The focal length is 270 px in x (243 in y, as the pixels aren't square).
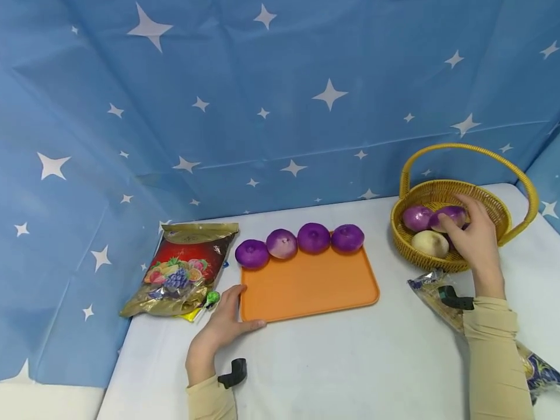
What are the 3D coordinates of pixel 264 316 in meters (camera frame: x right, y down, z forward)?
(-0.032, 0.255, 0.594)

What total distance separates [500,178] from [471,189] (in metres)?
0.19

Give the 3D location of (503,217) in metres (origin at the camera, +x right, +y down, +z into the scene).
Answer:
(0.500, 0.020, 0.572)

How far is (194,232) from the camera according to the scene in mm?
748

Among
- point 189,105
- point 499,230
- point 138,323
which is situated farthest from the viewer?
point 138,323

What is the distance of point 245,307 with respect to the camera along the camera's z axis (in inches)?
24.36

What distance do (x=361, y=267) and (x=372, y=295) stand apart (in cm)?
7.5

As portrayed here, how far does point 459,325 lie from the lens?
475 mm

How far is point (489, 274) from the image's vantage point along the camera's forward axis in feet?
1.33

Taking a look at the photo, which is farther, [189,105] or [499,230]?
[499,230]

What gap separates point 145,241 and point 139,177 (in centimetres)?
19.3

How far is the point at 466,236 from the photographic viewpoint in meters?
0.45

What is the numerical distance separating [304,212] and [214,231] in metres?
0.25

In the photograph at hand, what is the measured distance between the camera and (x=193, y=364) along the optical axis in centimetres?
46.4

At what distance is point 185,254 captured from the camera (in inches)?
26.80

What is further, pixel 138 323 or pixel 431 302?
pixel 138 323

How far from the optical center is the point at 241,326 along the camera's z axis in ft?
1.80

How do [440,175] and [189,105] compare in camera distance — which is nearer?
[189,105]

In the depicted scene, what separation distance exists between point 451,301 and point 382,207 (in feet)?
1.09

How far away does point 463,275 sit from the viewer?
547 millimetres

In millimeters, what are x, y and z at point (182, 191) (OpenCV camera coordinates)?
(-245, -52, 721)

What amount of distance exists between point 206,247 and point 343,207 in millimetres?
373

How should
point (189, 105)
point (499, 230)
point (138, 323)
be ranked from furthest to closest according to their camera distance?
point (138, 323)
point (499, 230)
point (189, 105)
